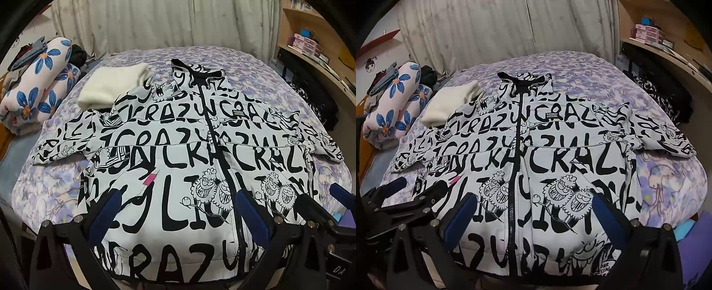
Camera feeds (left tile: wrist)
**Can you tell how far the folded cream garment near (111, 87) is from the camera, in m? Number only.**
0.430

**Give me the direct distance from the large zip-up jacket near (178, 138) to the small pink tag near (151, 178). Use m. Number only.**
0.133

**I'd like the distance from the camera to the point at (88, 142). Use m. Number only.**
0.313

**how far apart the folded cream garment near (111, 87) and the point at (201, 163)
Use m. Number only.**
0.421

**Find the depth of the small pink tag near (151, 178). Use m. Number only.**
0.266

